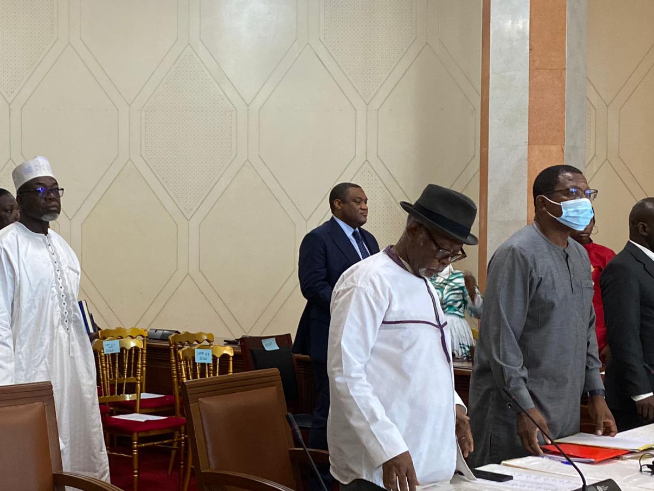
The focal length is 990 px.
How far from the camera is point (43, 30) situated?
7.90 meters

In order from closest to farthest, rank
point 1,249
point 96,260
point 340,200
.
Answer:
point 1,249 < point 340,200 < point 96,260

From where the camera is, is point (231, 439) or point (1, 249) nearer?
point (231, 439)

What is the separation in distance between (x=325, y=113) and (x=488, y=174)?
180 cm

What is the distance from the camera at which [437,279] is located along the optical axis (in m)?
6.07

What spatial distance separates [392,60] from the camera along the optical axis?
8294mm

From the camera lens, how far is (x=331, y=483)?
375cm

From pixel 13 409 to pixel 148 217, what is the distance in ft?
17.4

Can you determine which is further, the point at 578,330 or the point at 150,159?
the point at 150,159

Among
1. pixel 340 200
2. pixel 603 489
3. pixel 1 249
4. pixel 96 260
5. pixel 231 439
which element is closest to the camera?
pixel 603 489

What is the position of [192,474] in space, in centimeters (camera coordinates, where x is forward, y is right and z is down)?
(542, -74, 127)

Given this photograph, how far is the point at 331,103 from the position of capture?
8234 millimetres

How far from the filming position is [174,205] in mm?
8056

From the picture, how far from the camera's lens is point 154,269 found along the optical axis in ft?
26.3

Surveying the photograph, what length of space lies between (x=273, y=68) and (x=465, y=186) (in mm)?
1835

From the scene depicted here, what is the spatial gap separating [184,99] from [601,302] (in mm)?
4613

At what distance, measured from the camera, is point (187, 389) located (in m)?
3.00

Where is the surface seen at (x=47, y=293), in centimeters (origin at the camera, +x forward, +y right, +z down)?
(374, -108, 18)

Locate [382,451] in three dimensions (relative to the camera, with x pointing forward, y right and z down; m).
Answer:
(2.58, 0.14, 0.53)

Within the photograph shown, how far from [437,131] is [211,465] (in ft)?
18.8

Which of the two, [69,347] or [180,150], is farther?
[180,150]

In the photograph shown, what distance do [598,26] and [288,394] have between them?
4.54 metres

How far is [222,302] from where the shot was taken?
26.5 feet
